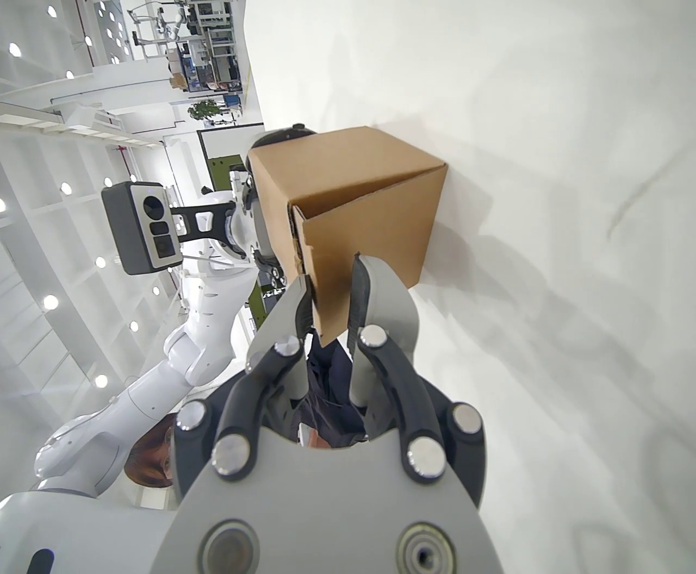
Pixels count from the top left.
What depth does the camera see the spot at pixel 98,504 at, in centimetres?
30.7
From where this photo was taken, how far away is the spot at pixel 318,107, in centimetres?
24.3
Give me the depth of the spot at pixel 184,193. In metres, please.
5.200
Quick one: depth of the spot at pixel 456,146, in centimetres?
10.7
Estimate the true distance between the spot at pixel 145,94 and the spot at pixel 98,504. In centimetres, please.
514.4
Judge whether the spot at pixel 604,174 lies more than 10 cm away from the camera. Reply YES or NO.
NO.
